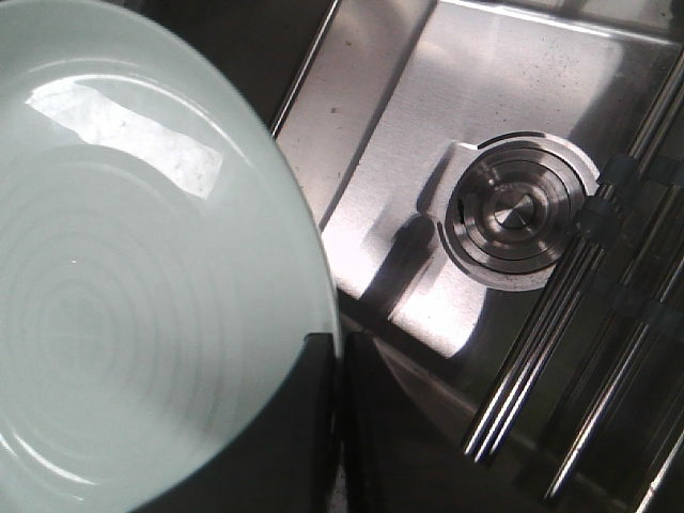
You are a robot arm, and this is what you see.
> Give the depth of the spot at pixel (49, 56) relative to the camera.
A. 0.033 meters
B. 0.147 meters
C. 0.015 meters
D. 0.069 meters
B
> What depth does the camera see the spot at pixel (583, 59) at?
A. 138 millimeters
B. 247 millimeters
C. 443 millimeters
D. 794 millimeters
C
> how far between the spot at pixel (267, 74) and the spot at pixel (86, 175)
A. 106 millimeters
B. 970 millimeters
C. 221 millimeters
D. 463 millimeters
D
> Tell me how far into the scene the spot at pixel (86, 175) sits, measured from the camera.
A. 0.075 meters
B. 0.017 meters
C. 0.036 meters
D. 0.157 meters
D
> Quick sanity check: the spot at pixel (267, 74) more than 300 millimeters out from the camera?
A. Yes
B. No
A
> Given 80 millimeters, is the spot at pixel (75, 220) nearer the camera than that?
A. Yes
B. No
B
